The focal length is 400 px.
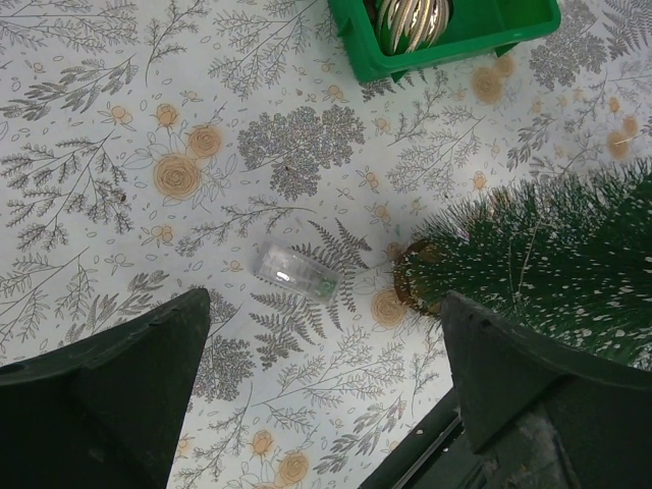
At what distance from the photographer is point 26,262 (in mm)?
308

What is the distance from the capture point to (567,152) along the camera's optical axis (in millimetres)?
503

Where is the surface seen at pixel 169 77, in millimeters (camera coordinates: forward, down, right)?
(354, -153, -142)

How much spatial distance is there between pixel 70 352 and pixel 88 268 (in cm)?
27.5

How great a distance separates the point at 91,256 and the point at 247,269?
0.418 feet

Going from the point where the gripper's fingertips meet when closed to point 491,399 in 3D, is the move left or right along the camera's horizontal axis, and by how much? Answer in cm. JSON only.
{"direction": "right", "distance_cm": 4.5}

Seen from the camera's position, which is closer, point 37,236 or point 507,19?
point 37,236

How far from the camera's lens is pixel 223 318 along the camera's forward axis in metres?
0.35

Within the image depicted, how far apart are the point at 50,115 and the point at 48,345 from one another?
0.610 ft

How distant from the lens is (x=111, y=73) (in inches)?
13.36

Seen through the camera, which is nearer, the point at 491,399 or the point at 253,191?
the point at 491,399

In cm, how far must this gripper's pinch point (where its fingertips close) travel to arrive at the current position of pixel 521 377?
7.7

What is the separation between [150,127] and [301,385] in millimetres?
269

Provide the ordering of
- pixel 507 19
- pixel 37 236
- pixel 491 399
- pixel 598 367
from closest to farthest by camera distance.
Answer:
pixel 598 367 < pixel 491 399 < pixel 37 236 < pixel 507 19

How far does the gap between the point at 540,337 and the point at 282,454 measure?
0.32 meters

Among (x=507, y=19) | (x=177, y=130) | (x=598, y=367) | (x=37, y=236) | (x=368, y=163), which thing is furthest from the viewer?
(x=507, y=19)

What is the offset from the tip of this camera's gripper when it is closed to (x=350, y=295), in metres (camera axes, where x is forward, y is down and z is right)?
(0.242, 0.028, 0.025)

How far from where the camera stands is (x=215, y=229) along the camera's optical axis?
1.170 ft

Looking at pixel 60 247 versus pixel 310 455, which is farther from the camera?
pixel 310 455

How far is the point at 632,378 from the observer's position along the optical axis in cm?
6.8

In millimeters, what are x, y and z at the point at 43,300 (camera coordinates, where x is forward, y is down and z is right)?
(310, 41, -224)

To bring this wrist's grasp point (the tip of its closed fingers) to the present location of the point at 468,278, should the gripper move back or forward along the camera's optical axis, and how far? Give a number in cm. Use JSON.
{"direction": "forward", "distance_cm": 9.9}

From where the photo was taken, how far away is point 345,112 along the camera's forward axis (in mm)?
407

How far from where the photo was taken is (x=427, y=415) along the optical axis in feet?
1.35

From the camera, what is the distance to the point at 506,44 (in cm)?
41.1

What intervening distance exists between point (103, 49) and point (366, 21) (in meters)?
0.23

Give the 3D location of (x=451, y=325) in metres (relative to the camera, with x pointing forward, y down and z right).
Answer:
(0.134, 0.026, 0.042)
